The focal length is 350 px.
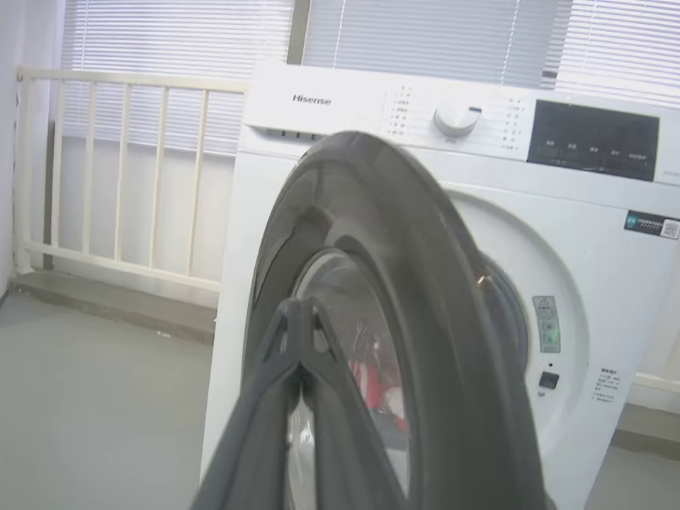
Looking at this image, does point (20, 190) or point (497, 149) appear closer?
point (497, 149)

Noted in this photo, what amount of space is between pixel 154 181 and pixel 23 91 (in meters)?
0.55

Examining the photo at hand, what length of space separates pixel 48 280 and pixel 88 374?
1.991ft

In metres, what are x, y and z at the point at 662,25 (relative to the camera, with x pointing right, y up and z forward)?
(0.945, 0.673, 1.045)

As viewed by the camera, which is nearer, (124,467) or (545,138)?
(545,138)

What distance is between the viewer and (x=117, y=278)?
1293 millimetres

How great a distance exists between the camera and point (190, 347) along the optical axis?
1118 mm

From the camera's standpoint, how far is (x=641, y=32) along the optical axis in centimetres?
106.2

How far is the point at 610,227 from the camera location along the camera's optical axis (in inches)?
16.79

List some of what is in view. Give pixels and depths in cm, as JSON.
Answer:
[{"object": "cream railing", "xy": [141, 170], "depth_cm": 116.5}]

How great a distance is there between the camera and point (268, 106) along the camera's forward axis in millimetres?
470

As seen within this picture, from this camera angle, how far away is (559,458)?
0.46 meters

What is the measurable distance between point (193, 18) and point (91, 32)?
38.8 centimetres

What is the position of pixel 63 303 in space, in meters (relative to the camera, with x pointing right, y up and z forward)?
(-1.008, -0.176, 1.158)

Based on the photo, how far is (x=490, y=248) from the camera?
45.8 cm

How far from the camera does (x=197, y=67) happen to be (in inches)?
44.74

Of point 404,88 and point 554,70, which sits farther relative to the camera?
point 554,70

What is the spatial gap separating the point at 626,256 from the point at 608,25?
1.05 metres
